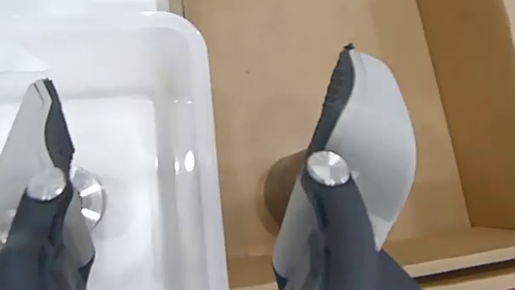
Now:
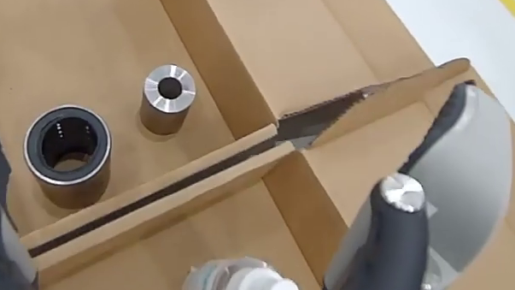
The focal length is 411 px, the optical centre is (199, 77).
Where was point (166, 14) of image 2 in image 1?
[423, 37]
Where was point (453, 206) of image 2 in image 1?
moved
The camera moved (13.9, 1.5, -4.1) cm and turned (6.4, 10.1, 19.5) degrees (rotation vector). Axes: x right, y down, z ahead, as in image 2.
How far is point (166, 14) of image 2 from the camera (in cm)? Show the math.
Match in image 1: (423, 37)
Lens distortion: too large to triangulate
Estimated depth ≈ 39.0 cm
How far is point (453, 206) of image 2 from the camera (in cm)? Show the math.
Match in image 1: it moved, so can't triangulate
Estimated depth ≈ 8.4 cm
